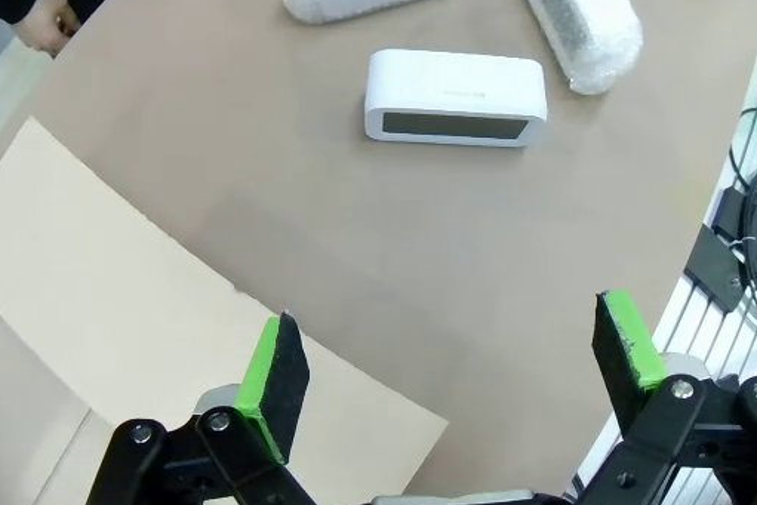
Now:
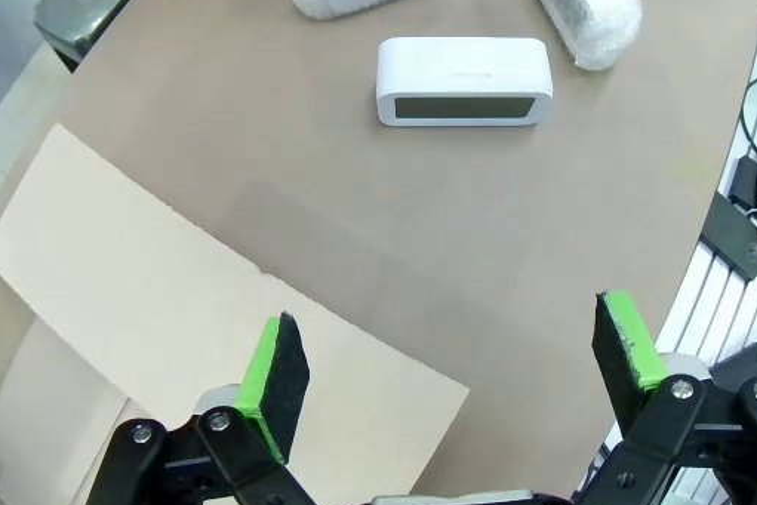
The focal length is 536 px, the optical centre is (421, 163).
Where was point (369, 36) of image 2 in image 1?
[360, 45]
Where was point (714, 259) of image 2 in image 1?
[694, 290]
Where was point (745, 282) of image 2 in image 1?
[724, 313]
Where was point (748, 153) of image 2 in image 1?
[734, 184]
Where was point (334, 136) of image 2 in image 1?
[317, 147]
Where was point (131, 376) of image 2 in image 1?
[96, 390]
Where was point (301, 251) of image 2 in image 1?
[277, 264]
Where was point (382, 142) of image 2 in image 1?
[369, 158]
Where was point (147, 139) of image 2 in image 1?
[123, 138]
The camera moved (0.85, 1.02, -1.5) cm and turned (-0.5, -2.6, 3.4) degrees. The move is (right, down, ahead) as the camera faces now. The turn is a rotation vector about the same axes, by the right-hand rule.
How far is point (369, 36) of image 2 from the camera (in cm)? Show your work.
In image 1: (360, 45)
Lens distortion: small
Corrected for the turn = (360, 45) rotated by (0.5, 2.6, -3.4) degrees = (377, 44)
Shift in x = 377 - 369 = 8 px, too small to triangulate
Depth by eye: about 48.0 cm
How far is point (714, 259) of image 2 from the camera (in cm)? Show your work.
In image 1: (694, 290)
Lens distortion: too large to triangulate
Depth by eye: about 57.0 cm
